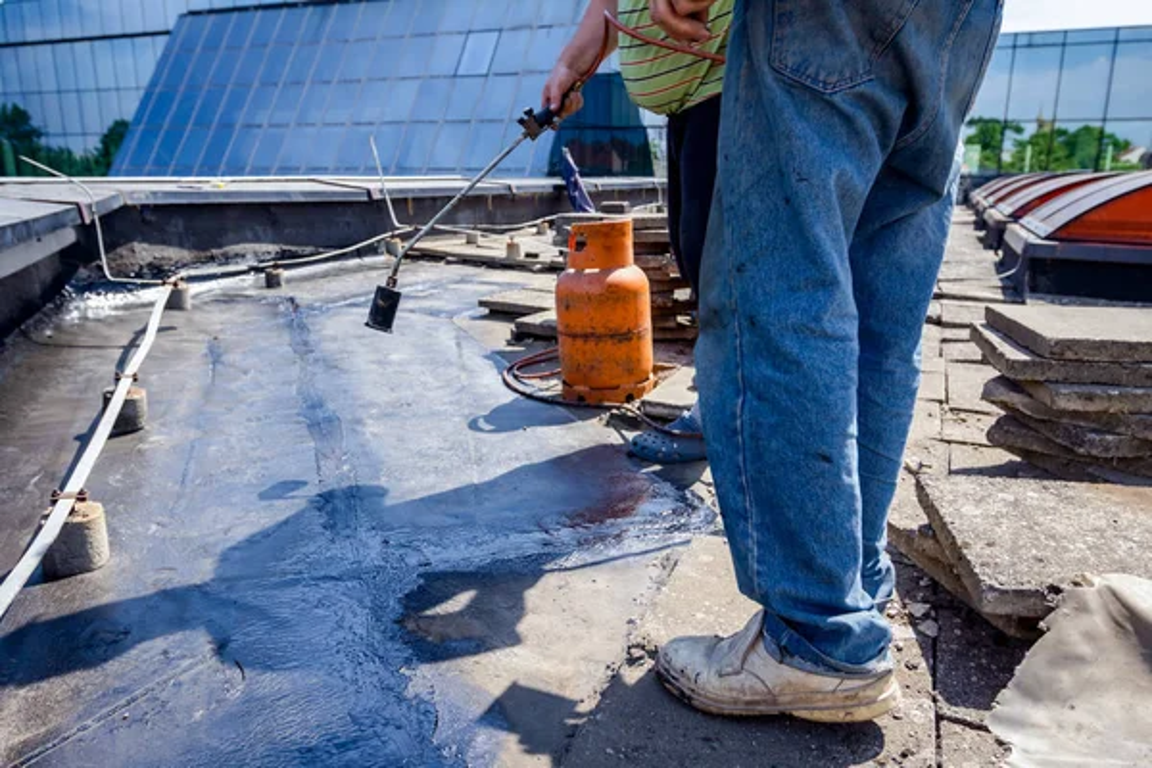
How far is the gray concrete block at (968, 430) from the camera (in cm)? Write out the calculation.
Edges: (941, 416), (995, 421)
Real span ≈ 21.1 cm
Span in the image = √((995 − 941)² + (421 − 416)²) = 54 px
Focal length ≈ 820 px
Distance = focal length × real span ÷ span in the image = 820 × 21.1 ÷ 54 = 320.4 cm
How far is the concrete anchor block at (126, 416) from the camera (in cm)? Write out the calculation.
Edges: (114, 388), (114, 436)
Real span ≈ 18.7 cm
Span in the image = 436 − 388 = 48 px
Distance = focal length × real span ÷ span in the image = 820 × 18.7 ÷ 48 = 319.5 cm
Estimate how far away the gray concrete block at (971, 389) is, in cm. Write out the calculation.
Edges: (946, 373), (998, 373)
Real span ≈ 23.4 cm
Span in the image = 998 − 946 = 52 px
Distance = focal length × real span ÷ span in the image = 820 × 23.4 ÷ 52 = 369.0 cm
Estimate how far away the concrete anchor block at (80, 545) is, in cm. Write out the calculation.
Edges: (99, 502), (52, 580)
Real span ≈ 22.6 cm
Span in the image = √((99 − 52)² + (580 − 502)²) = 91 px
Distance = focal length × real span ÷ span in the image = 820 × 22.6 ÷ 91 = 203.6 cm
